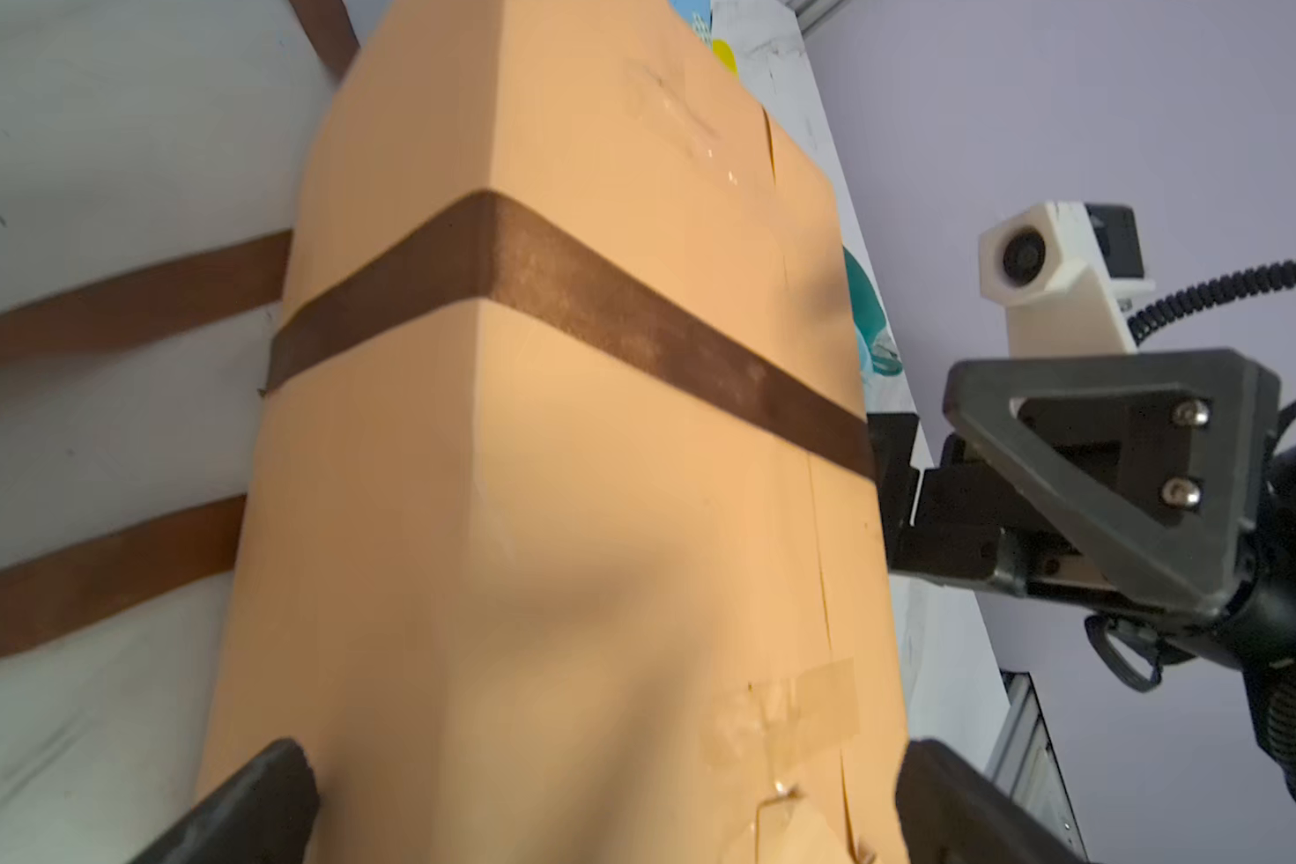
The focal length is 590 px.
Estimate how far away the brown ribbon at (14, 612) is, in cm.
14.6
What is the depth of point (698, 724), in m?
0.113
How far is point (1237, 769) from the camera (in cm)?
55.1
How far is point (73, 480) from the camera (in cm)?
16.4
